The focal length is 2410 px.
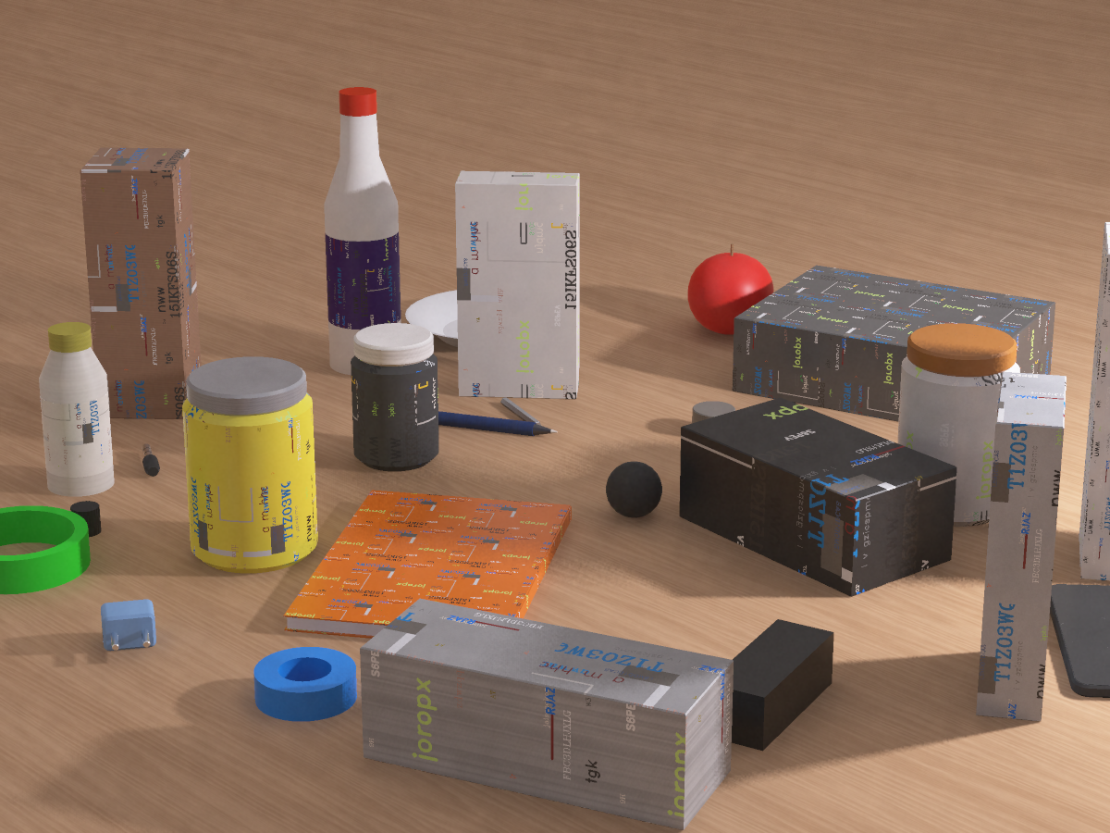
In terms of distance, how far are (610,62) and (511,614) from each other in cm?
167.9

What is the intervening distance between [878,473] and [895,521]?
0.035 m

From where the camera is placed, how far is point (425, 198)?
249.3cm

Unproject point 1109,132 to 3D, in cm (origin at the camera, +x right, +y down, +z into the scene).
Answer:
(63.2, -32.3, 275.0)

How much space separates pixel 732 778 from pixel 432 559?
13.07 inches

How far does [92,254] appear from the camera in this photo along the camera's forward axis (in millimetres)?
1844

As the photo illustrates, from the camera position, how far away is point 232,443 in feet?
5.175

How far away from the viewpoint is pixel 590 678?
1.315 m

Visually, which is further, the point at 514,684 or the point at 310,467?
the point at 310,467

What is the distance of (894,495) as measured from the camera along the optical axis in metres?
1.577

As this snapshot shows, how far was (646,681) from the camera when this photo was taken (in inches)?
51.63

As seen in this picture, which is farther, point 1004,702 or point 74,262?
point 74,262

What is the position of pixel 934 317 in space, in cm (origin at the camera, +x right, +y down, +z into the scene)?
(30.3, -7.9, 192.2)

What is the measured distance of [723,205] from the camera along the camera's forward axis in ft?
8.087

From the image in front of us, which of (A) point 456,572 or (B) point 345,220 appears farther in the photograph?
(B) point 345,220

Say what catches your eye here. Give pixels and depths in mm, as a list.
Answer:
- ball [634,489]: 1681 mm
- box [548,711]: 1312 mm

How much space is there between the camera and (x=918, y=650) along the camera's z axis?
1.506 metres

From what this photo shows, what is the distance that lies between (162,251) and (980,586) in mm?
675
